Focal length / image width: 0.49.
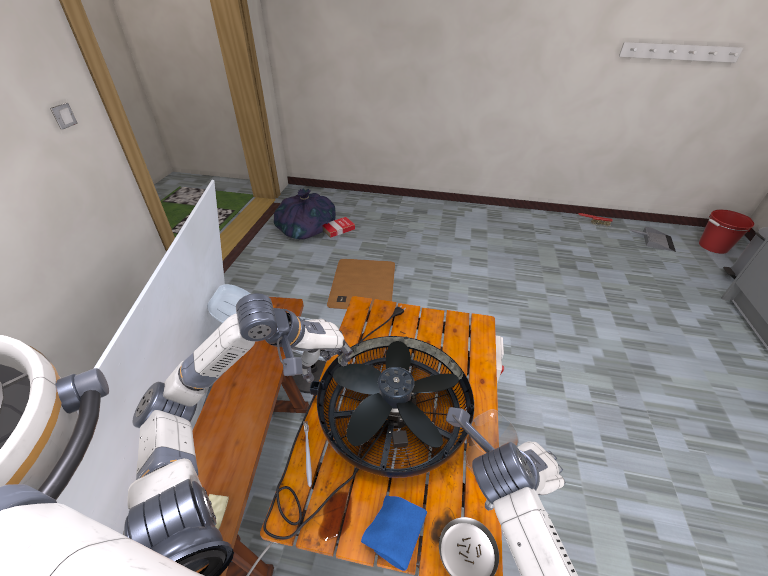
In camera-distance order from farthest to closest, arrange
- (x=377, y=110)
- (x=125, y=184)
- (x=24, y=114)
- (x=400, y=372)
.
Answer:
(x=377, y=110), (x=125, y=184), (x=24, y=114), (x=400, y=372)

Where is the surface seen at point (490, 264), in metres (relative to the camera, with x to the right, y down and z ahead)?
(0.809, -0.179, 2.954)

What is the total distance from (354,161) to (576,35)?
1969 mm

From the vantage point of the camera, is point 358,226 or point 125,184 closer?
point 125,184

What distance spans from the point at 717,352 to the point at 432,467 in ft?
7.554

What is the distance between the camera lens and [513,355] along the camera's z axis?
2.279 meters

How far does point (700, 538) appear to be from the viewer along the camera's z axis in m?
1.568

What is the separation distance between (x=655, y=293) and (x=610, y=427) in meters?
1.283

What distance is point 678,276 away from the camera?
9.424 ft

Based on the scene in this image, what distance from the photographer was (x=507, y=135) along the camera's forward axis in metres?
3.256

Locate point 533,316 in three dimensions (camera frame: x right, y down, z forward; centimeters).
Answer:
(97.3, 18.5, 253.0)

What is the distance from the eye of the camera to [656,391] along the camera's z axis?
2101 millimetres

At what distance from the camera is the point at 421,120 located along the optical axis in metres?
3.312

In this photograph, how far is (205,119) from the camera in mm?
3686

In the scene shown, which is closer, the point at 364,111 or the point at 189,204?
the point at 364,111

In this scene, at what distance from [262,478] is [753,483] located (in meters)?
2.189

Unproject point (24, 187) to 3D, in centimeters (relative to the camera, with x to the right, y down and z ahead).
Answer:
(-140.4, -39.2, 151.8)

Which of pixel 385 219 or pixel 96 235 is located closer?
pixel 96 235

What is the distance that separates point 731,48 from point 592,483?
2.985 m

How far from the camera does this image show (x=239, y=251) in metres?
3.032

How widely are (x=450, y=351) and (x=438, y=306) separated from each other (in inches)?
48.84

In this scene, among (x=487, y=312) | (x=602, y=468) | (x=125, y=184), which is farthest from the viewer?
(x=487, y=312)

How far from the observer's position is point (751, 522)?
63.58 inches
